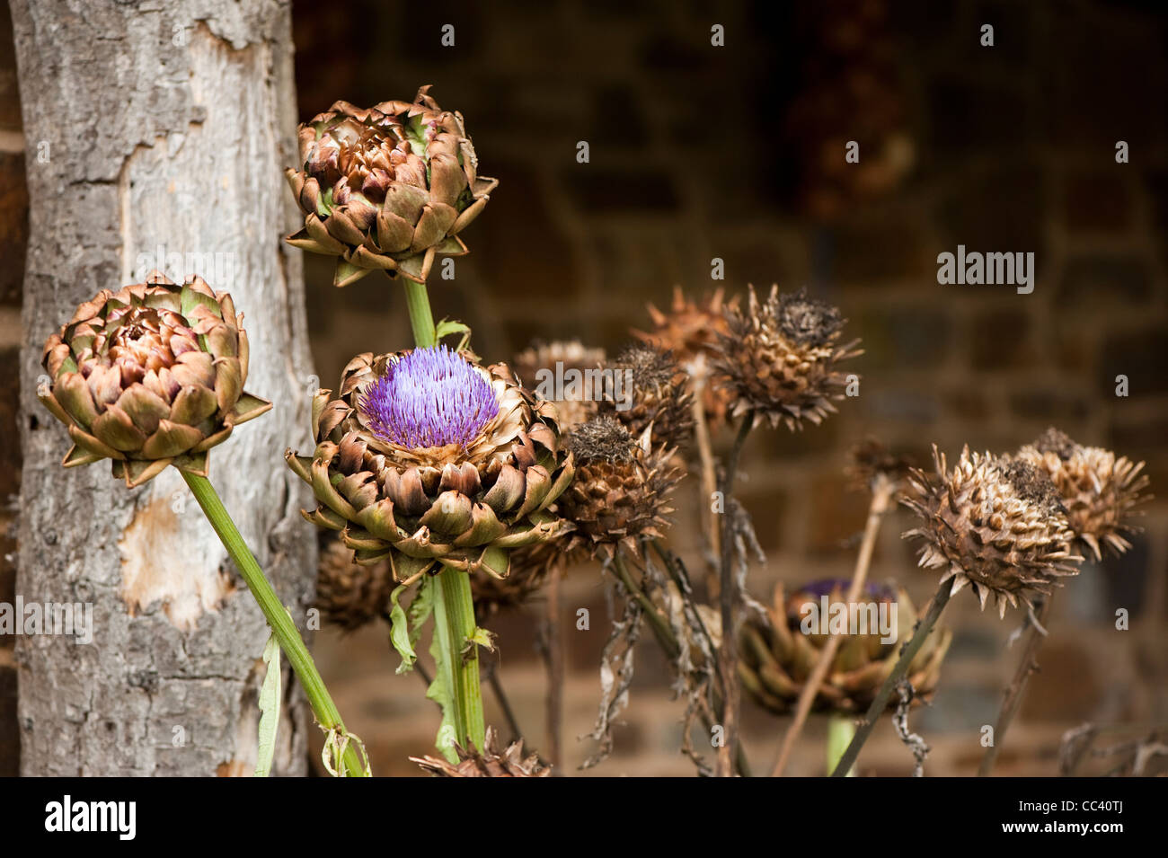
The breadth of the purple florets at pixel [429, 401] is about 0.056 metres.
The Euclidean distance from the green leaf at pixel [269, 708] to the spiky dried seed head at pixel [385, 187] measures 0.225 metres.
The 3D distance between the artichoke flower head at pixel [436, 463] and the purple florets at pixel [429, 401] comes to 0.027 metres.
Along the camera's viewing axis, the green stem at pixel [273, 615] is 0.679 metres out.
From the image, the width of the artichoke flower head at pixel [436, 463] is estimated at 0.115 metres.
